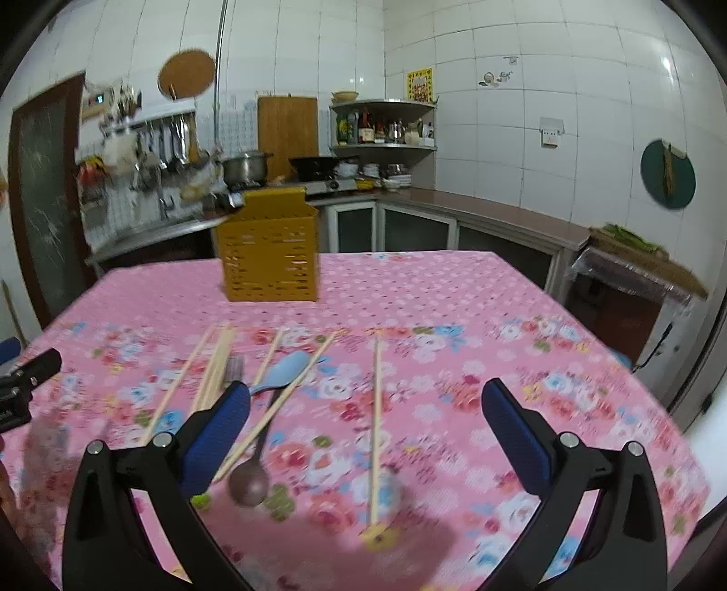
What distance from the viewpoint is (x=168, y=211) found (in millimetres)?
1223

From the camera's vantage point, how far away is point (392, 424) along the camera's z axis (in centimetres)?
23.1

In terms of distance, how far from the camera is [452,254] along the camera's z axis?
62.4 centimetres

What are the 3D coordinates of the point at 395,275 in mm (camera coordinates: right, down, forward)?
(58, -43, 517)

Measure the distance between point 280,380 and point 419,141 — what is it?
185.1 centimetres

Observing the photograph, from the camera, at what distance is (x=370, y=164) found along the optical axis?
189.7cm

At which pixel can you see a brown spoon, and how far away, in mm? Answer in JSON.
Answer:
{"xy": [251, 473], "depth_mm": 178}

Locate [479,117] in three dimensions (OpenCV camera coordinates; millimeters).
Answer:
(711, -1124, 1364)

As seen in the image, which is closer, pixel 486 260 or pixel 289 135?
pixel 486 260

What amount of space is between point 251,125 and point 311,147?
0.449 meters

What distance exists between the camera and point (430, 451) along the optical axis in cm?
20.4

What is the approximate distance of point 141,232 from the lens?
3.280ft

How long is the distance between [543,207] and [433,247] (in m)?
0.712

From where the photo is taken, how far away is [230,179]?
1.203 meters

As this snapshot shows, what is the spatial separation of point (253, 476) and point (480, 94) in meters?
1.960

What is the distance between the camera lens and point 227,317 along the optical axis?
1.240 ft

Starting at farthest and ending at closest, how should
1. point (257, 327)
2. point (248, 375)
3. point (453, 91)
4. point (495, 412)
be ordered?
point (453, 91) → point (257, 327) → point (248, 375) → point (495, 412)

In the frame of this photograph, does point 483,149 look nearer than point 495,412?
No
